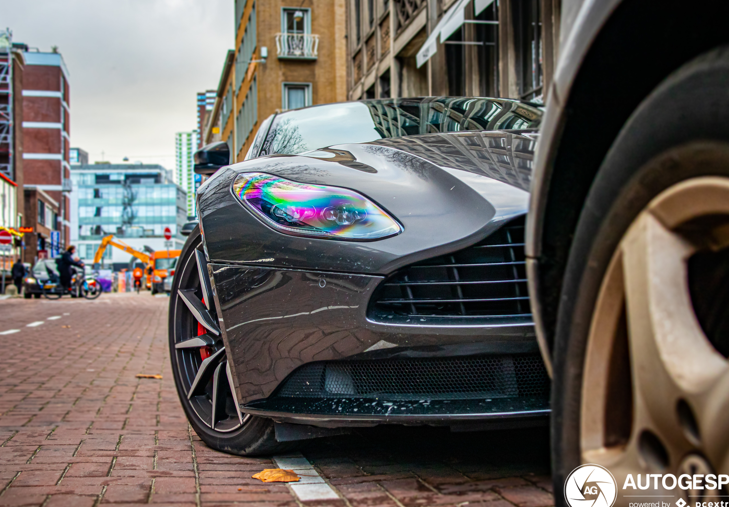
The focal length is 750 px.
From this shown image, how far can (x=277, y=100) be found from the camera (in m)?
33.8

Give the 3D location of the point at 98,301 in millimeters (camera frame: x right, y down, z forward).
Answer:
(-8727, 1583, 24567)

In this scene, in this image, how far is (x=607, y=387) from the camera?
126cm

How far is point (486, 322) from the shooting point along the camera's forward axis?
225 cm

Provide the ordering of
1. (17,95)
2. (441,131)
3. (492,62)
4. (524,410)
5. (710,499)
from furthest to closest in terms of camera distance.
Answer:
(17,95), (492,62), (441,131), (524,410), (710,499)

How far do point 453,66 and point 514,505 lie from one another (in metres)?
14.2

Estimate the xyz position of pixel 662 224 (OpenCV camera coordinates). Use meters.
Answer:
(0.46, -0.04, 1.14)

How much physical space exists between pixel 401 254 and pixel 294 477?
88 centimetres

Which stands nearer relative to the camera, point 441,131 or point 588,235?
point 588,235

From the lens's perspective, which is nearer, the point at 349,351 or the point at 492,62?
the point at 349,351

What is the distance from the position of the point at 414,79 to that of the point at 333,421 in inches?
675

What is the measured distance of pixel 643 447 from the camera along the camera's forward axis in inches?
46.1

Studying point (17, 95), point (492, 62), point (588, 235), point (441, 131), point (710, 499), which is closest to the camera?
point (710, 499)

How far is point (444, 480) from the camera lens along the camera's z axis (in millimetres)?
2511

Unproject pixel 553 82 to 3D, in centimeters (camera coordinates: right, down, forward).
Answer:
(36, -33, 143)

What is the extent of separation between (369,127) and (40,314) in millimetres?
13798

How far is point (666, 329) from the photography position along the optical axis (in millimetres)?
1101

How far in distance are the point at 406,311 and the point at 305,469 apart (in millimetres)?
761

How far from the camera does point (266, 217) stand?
258 centimetres

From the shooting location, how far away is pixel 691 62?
1120mm

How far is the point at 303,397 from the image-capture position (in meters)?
2.46

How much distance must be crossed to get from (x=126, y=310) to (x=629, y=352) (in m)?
18.3

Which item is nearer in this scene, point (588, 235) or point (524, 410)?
point (588, 235)
